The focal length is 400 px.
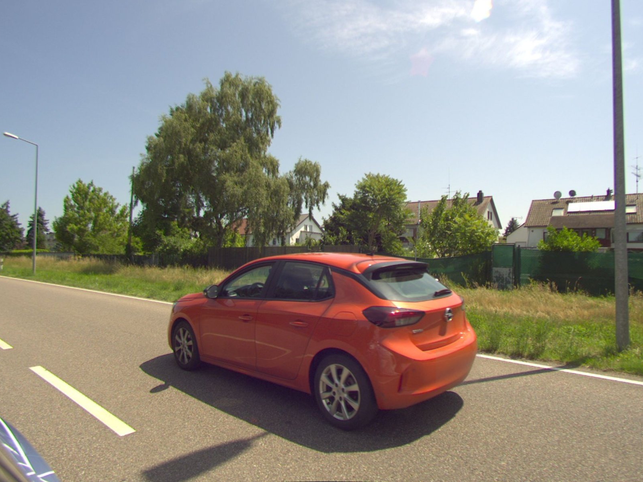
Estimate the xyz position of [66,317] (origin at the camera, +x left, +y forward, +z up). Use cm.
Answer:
(604, 968, -175)

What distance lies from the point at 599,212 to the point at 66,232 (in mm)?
64315

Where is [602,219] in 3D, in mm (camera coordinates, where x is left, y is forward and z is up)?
(-29534, 41407, 2155)

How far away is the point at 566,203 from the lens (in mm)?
48306

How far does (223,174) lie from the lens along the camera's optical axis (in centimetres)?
2880

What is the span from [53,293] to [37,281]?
8.22m

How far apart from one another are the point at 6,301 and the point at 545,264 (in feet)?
62.4

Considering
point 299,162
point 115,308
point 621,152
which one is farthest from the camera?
point 299,162

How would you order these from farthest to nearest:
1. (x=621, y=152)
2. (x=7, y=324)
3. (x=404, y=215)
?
(x=404, y=215)
(x=7, y=324)
(x=621, y=152)

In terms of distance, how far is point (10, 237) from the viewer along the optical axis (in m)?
69.2

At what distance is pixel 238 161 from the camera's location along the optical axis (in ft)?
88.0

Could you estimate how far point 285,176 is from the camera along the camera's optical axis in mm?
32605

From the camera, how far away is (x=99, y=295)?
1498cm

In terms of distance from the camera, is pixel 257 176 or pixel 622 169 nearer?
pixel 622 169

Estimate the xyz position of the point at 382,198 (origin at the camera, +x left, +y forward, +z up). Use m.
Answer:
(-3.10, 20.18, 2.09)

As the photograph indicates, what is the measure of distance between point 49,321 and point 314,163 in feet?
82.9

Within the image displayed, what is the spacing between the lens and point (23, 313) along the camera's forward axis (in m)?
10.2

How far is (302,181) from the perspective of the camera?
3276 cm

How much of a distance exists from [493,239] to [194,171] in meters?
22.6

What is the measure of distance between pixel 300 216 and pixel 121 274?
13.4m

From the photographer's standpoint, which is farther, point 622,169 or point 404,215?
point 404,215

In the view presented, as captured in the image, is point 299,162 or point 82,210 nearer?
point 299,162

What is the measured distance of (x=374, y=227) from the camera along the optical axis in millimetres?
20895
